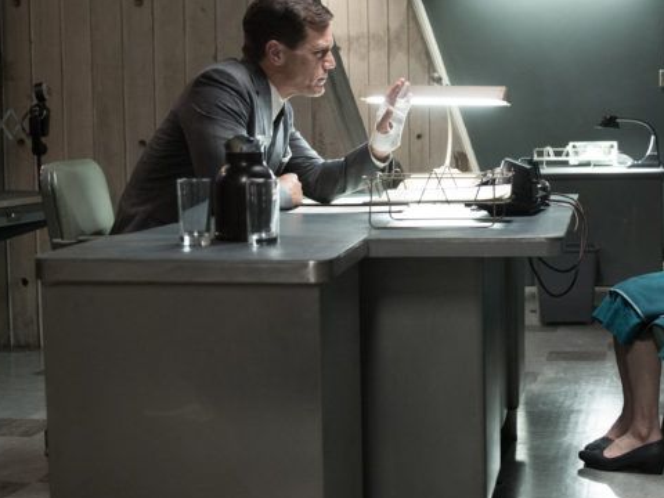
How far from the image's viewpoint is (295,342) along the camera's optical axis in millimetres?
2215

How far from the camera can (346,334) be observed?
2498 millimetres

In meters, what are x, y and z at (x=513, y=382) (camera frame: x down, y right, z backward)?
(0.45, 0.61, -3.97)

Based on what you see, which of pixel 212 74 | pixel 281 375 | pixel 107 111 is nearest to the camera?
pixel 281 375

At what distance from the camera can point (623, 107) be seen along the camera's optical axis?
8868 mm

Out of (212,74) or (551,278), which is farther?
(551,278)

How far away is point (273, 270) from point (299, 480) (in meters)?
0.39

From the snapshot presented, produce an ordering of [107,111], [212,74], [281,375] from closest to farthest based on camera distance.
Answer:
[281,375] → [212,74] → [107,111]

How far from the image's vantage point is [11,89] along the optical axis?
19.0 ft

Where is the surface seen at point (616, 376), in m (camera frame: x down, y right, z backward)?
(0.54, 1.19, -4.91)

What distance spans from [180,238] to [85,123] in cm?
330

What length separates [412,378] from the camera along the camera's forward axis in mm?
2803

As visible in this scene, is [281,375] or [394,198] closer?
[281,375]

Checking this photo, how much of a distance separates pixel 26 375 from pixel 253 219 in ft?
10.3

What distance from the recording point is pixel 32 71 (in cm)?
574

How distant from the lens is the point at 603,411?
433 cm

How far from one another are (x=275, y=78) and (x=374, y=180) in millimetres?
615

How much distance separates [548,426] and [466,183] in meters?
0.90

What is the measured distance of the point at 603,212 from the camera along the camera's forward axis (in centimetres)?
626

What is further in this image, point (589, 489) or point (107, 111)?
point (107, 111)

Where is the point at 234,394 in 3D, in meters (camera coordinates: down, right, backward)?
(0.27, -0.18, -2.25)

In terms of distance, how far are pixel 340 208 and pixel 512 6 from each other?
5.94 meters

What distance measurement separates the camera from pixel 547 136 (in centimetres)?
904
